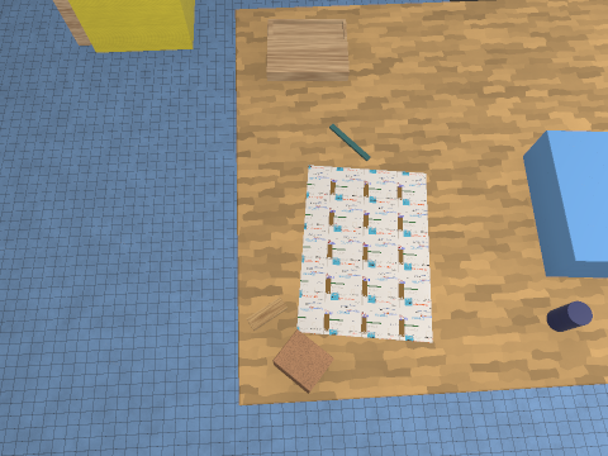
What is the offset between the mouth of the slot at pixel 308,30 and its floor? 0.3 inches
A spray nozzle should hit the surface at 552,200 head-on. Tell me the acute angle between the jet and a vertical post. 90 deg
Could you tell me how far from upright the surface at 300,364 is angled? 90 deg
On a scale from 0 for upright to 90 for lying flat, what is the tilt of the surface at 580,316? 89 deg
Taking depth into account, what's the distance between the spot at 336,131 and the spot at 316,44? 7.5 inches
